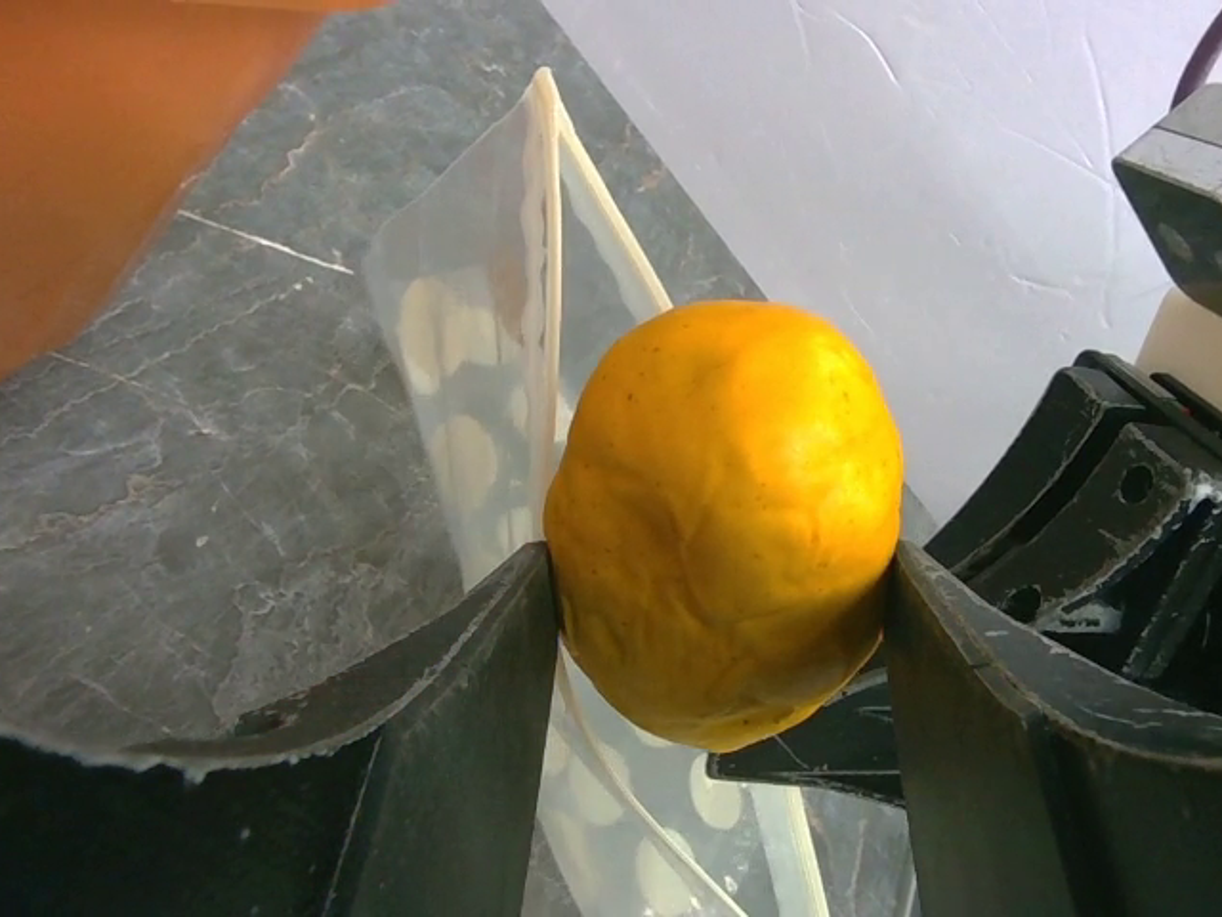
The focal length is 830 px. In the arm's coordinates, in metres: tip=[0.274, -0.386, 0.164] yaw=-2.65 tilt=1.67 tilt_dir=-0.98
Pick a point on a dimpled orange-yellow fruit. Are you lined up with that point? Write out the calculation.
Dimpled orange-yellow fruit: pixel (728, 478)
Where the gripper would land if it went straight down: (722, 564)
Gap right in the picture ≈ -0.026 m
Gap up in the picture ≈ -0.017 m (as if seen from straight overhead; perspective puts the point's pixel above the landing spot)
Picture right, in the arm's axes = (cos(yaw), sin(yaw)) = (cos(-2.65), sin(-2.65)) = (-0.882, -0.472)
Picture up, in the arm's axes = (-sin(yaw), cos(yaw)) = (0.472, -0.882)
Move = gap right × picture right + gap up × picture up = -0.026 × (-0.882, -0.472) + (-0.017) × (0.472, -0.882) = (0.015, 0.027) m
Goal = tip + move = (0.274, -0.386) + (0.015, 0.027) = (0.289, -0.359) m
Length of the move = √(0.015² + 0.027²) = 0.031 m
Lined up (within 0.02 m)? 0.031 ≥ 0.02, so no
